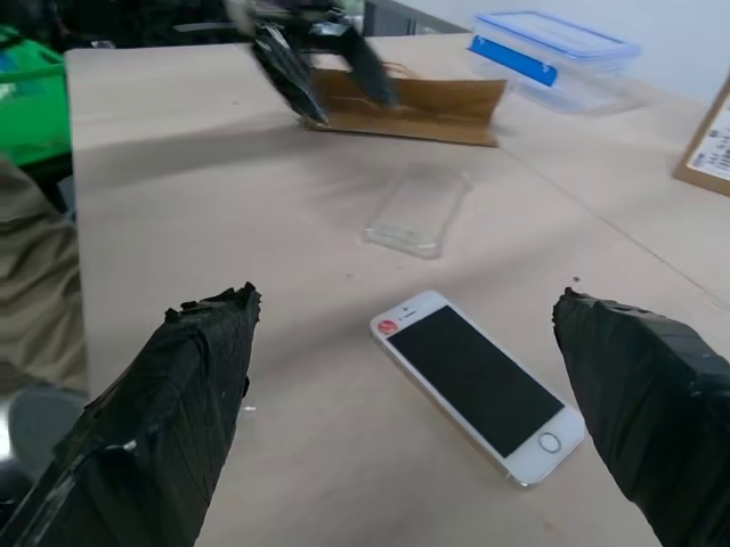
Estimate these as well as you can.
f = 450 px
Prompt: Give a pixel on a phone, and its distance along the optical axis in inches.
Response: (473, 381), 9 inches

Prompt: distance from camera to the case near (419, 207), in inches?
Response: 14 inches

